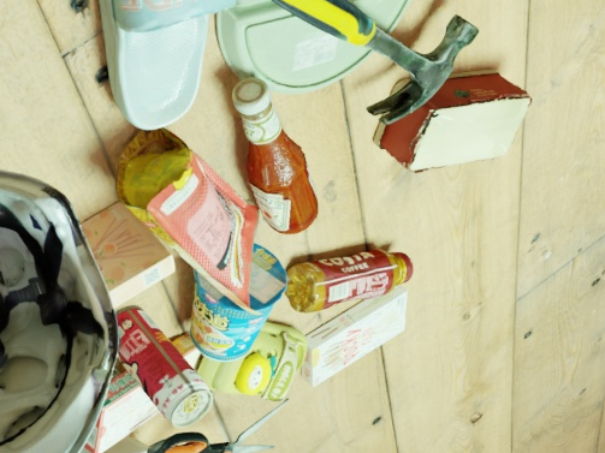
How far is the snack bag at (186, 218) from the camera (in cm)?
103.5
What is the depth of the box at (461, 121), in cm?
120.7
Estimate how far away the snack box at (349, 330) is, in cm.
143.2
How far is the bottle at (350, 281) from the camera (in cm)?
130.5
